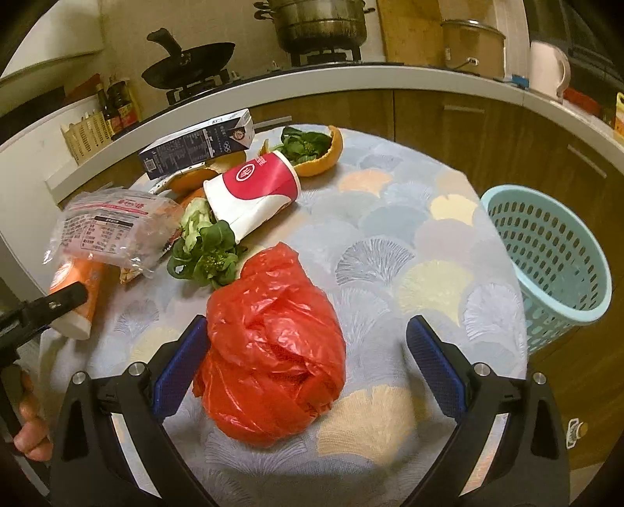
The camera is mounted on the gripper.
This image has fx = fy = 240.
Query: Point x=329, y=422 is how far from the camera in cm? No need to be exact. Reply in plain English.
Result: I'd say 10 centimeters.
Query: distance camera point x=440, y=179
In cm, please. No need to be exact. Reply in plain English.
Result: Looks like 22 centimeters.
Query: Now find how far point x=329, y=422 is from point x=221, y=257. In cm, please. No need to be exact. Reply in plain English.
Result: roughly 12 centimeters
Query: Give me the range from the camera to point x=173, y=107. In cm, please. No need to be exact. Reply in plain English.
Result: 43 centimeters.
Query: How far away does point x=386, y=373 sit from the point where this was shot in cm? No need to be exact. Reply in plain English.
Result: I'd estimate 11 centimeters.
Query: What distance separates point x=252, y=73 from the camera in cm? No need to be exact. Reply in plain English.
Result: That's 76 centimeters.
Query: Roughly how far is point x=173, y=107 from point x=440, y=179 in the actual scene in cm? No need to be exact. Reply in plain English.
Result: Close to 58 centimeters.
